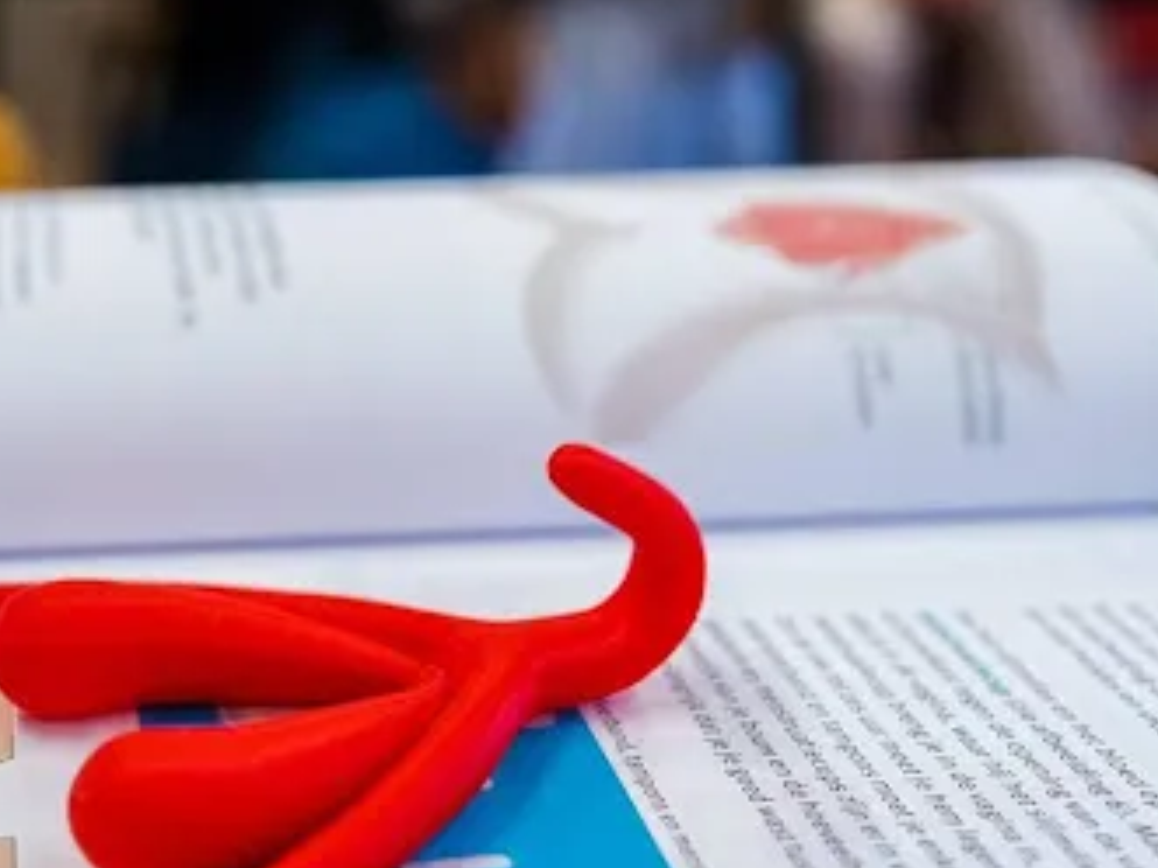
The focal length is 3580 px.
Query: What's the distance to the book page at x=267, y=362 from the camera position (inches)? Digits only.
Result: 20.0
